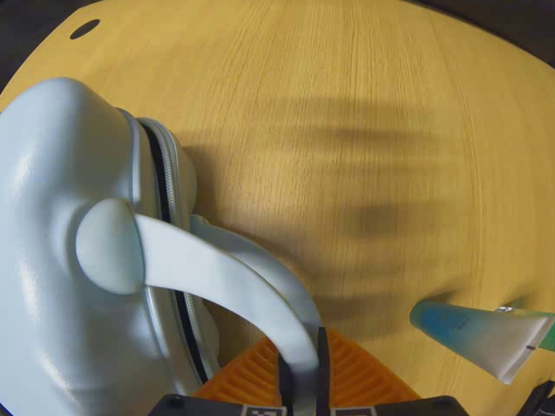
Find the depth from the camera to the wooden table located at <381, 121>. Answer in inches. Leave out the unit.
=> 9.3
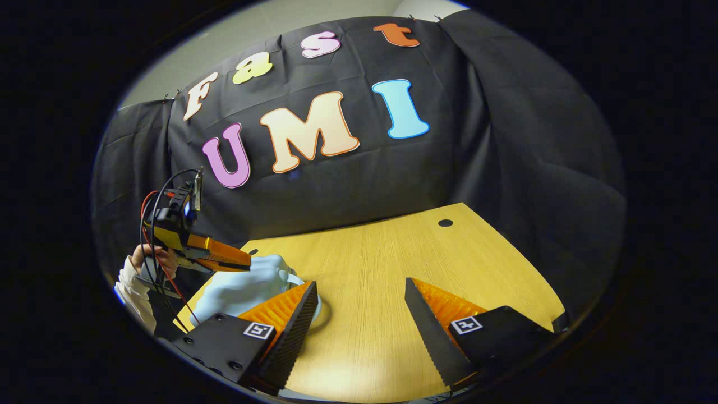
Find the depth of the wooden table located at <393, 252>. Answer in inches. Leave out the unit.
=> 23.0
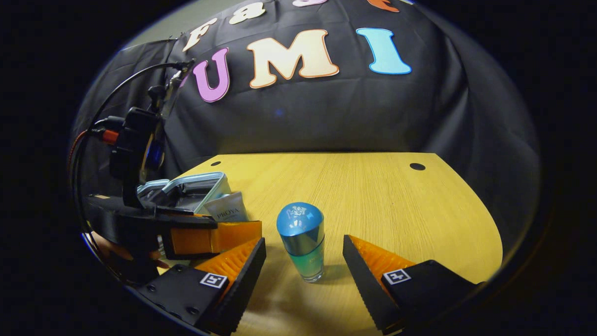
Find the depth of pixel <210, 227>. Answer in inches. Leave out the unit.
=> 5.6
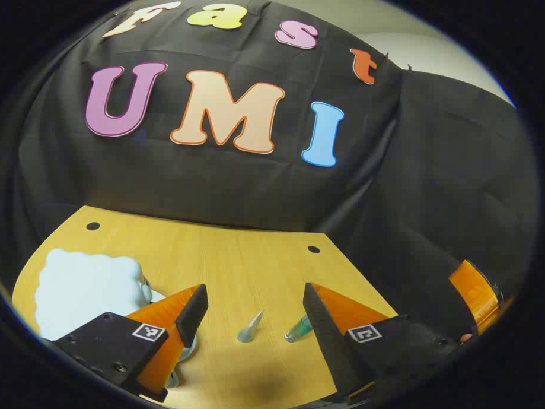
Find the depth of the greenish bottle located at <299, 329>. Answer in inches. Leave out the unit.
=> 11.0
